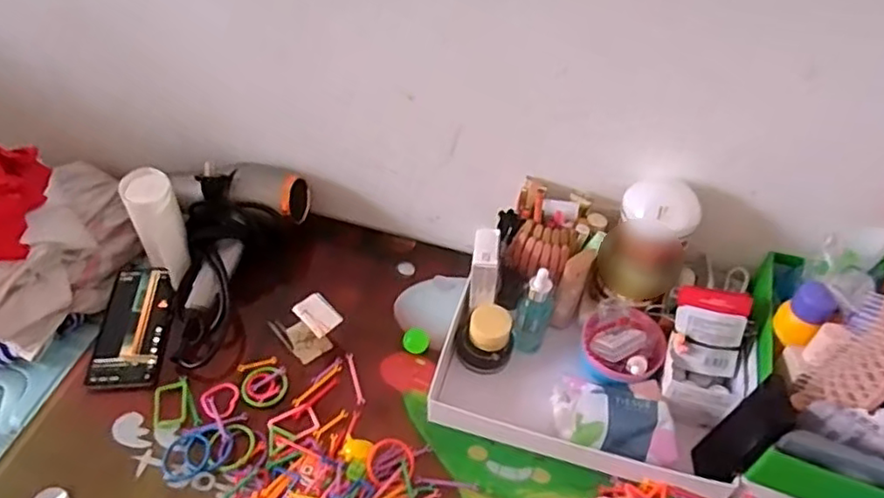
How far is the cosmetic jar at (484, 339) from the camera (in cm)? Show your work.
Opposite edges: (484, 304), (484, 374)
Actual size: about 7.8 cm
Apparent size = 374 - 304 = 70 px
Focal length: about 640 px
Depth = focal length * actual size / apparent size = 640 * 7.8 / 70 = 71.3 cm
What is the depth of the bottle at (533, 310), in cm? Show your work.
Opposite edges: (547, 269), (520, 351)
Actual size: about 9.3 cm
Apparent size = sqrt((547 - 520)^2 + (351 - 269)^2) = 86 px
Depth = focal length * actual size / apparent size = 640 * 9.3 / 86 = 69.2 cm
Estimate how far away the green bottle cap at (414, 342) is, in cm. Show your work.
Opposite edges: (401, 341), (430, 341)
Actual size: about 3.3 cm
Apparent size = 430 - 401 = 29 px
Depth = focal length * actual size / apparent size = 640 * 3.3 / 29 = 72.8 cm
